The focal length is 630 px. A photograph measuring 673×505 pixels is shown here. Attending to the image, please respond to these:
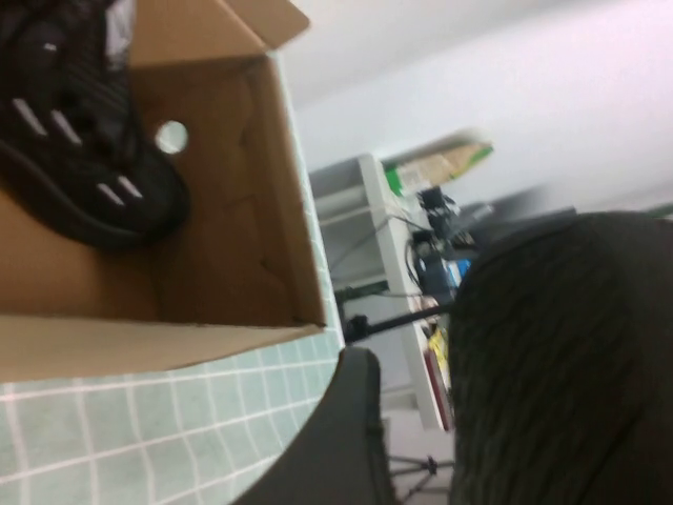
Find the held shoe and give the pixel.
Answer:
(567,357)

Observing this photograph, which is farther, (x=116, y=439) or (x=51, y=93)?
(x=116, y=439)

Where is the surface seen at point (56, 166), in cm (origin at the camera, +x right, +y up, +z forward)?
(-13.9, 4.8, 32.2)

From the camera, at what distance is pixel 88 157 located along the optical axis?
0.325 meters

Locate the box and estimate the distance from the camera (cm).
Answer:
(231,242), 42.0 cm

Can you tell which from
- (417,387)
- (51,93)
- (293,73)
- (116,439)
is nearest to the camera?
(51,93)

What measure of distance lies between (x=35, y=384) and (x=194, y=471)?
0.138 metres

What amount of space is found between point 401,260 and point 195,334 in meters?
0.898

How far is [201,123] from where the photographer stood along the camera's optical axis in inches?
17.17

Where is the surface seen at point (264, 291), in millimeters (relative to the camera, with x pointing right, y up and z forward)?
(-44, -20, 407)

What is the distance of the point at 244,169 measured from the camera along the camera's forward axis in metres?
0.422

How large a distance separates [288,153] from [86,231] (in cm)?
13.3

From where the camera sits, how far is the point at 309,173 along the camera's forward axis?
3.913ft

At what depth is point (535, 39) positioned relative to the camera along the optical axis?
2.985ft

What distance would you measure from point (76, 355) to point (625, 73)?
1.068 m

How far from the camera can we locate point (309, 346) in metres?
0.655

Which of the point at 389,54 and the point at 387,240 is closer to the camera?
the point at 389,54

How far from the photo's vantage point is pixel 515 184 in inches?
60.58

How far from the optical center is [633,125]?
4.342 feet
